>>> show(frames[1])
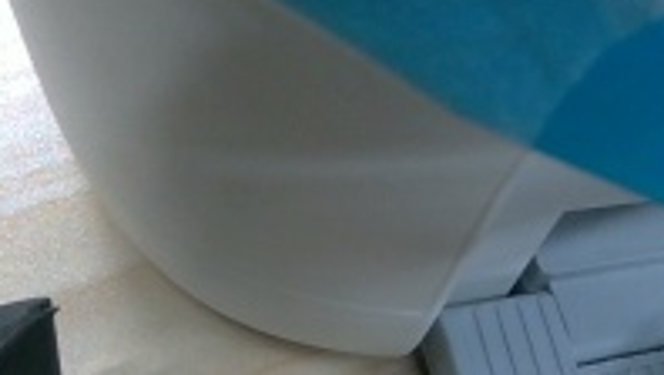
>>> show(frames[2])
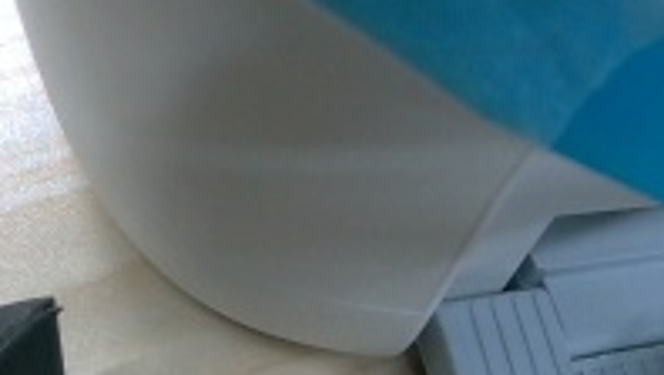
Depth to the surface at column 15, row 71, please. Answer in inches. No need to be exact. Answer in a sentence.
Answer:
It's 5 inches away.
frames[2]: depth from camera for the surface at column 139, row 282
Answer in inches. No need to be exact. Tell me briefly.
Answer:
Around 4 inches.
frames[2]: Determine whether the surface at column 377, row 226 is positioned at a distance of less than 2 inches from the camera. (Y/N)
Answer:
N
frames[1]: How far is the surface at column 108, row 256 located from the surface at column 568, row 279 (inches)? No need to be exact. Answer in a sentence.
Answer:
They're about 3 inches apart.
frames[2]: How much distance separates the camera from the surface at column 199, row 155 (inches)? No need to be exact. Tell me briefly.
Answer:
Roughly 3 inches.
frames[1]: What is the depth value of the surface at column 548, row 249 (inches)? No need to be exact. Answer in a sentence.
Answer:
I'd say 4 inches.
